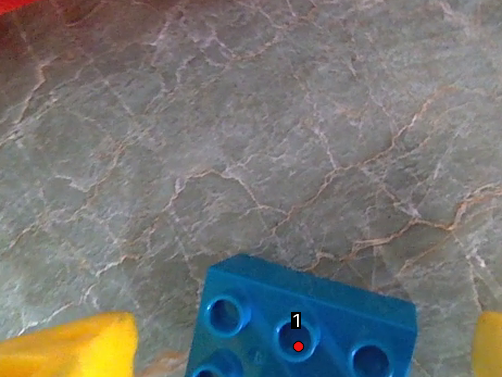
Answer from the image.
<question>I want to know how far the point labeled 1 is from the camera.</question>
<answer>3.5 inches</answer>
